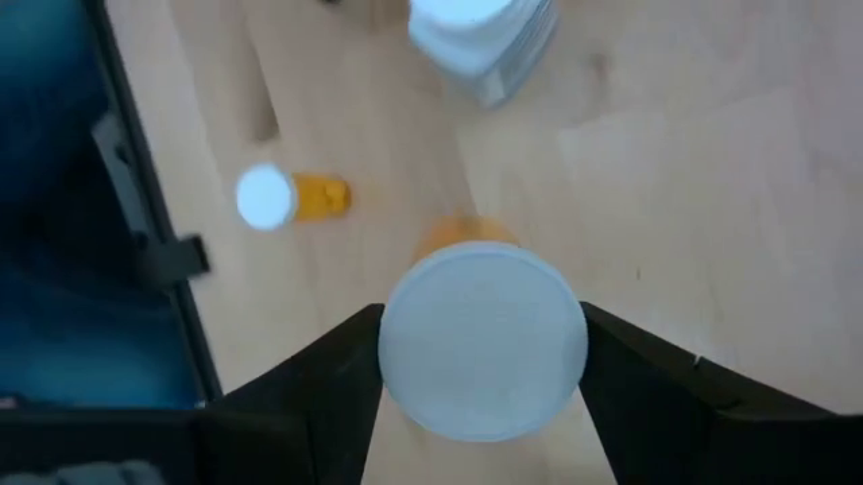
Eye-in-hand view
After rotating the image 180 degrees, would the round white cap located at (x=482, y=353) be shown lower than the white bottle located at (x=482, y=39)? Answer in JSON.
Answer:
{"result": "no"}
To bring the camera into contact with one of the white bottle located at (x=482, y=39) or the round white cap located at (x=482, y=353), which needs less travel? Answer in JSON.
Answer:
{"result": "the round white cap"}
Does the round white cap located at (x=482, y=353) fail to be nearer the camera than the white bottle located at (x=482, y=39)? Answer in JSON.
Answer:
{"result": "no"}
